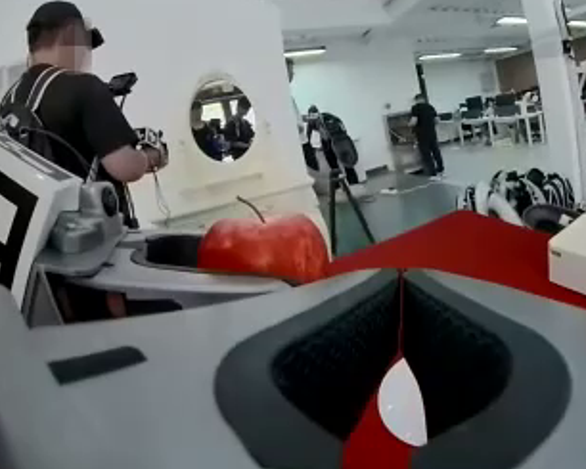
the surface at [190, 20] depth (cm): 175
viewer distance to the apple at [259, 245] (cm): 19
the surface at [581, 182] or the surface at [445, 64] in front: surface at [581, 182]
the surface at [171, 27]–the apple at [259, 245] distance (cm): 221
